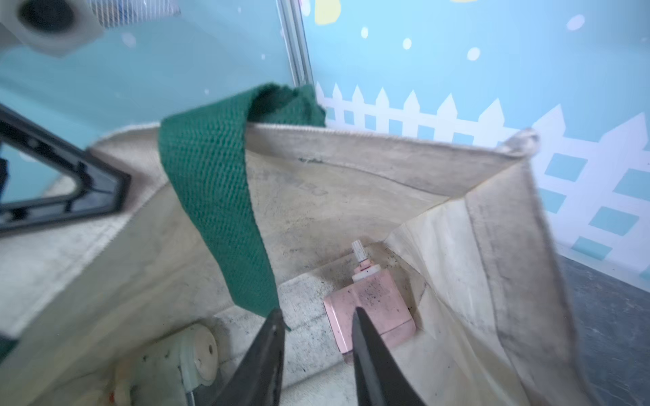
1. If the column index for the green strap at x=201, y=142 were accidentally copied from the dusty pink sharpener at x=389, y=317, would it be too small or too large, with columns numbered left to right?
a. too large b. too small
a
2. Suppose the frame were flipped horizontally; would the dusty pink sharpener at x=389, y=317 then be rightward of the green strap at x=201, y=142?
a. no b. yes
a
